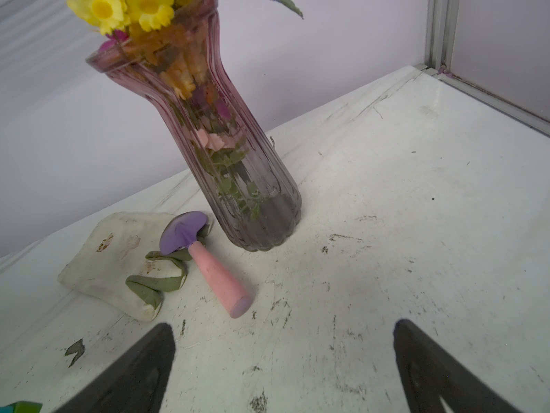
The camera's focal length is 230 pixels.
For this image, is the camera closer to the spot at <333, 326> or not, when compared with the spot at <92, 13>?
Nope
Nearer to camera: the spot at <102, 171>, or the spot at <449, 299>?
The spot at <449, 299>
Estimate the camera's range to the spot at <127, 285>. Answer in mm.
317 millimeters
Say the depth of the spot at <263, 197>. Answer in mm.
226 millimeters
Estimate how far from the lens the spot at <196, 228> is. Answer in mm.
308 millimeters
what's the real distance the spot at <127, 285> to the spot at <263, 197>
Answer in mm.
234 millimeters
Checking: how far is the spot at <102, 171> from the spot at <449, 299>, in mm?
570 millimeters
